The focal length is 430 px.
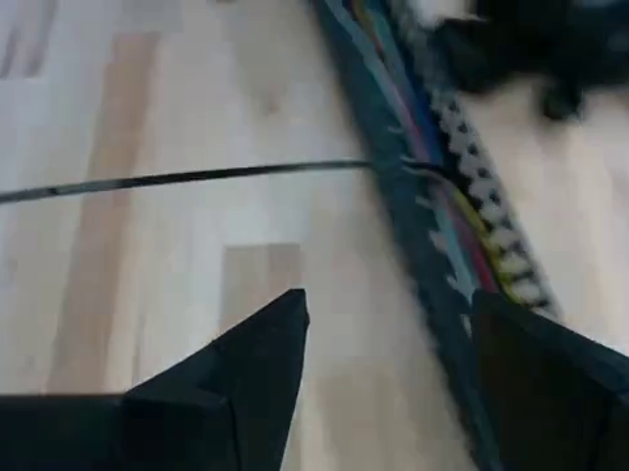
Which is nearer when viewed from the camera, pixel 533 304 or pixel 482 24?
pixel 533 304

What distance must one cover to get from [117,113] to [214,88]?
0.207 ft

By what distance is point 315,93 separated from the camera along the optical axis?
270 mm

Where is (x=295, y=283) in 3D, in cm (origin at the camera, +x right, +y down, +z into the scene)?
(-1.0, 2.6, 23.1)

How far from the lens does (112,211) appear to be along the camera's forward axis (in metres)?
0.257

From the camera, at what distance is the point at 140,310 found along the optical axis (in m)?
0.235

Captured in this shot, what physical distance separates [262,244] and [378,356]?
8.8cm

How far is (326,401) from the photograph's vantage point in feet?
0.686

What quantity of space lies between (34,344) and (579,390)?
25.8 cm

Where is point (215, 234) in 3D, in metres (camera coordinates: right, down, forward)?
(-0.055, 0.000, 0.245)

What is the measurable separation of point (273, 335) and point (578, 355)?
5.2cm

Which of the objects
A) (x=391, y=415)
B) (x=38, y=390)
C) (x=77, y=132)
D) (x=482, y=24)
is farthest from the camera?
(x=77, y=132)

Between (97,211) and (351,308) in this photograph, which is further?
(97,211)

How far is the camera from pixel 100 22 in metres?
0.308

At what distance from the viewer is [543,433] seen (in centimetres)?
7.0

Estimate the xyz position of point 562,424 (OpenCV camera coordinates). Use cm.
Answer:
(4.0, 3.0, 6.4)

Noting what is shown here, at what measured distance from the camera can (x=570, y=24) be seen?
0.720 feet

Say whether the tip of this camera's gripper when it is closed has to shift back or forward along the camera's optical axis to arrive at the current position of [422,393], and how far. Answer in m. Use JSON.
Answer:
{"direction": "forward", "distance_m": 0.097}

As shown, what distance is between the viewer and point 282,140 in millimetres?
261

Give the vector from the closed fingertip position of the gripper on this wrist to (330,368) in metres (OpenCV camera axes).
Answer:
(-0.012, 0.048, 0.106)

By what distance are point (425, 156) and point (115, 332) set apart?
193 millimetres

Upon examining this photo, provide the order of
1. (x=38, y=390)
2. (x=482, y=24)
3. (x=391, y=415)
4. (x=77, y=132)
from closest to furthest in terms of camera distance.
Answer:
(x=391, y=415) → (x=38, y=390) → (x=482, y=24) → (x=77, y=132)

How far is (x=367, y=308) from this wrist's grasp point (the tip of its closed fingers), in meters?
0.116

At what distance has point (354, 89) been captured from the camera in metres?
0.266

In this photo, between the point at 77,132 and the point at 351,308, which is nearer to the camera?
the point at 351,308

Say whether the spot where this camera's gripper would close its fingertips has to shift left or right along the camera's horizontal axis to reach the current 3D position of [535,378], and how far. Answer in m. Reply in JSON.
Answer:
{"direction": "right", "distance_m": 0.019}

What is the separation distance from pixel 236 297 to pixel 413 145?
130 millimetres
